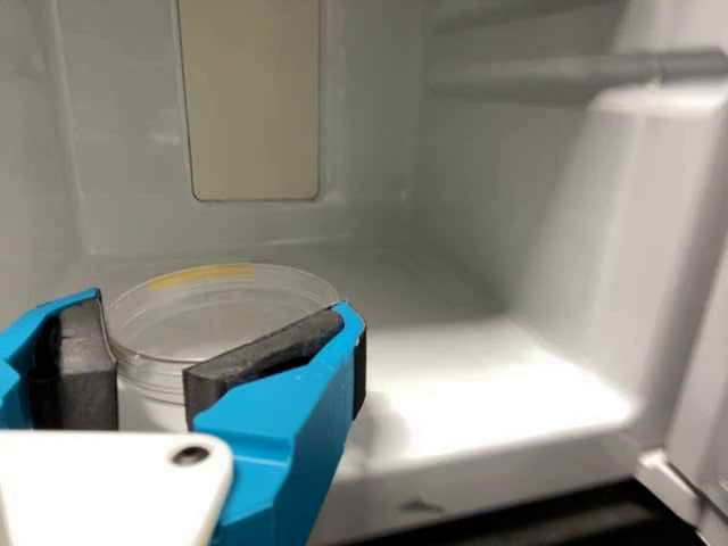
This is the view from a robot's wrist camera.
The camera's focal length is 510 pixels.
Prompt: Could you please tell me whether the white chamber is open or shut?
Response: It is open.

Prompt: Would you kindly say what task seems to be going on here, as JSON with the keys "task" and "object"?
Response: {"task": "placing an object in a white chamber or taking it out", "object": "clear round dish"}

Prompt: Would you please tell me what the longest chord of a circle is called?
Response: The longest chord of a circle is called its diameter.

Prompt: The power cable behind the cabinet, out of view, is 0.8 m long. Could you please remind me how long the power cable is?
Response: 0.8 m

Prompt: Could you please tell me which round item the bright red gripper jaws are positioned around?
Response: The gripper jaws are actually blue with dark pads, and they are around a clear round dish.

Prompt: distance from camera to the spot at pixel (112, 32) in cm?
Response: 37.4cm.

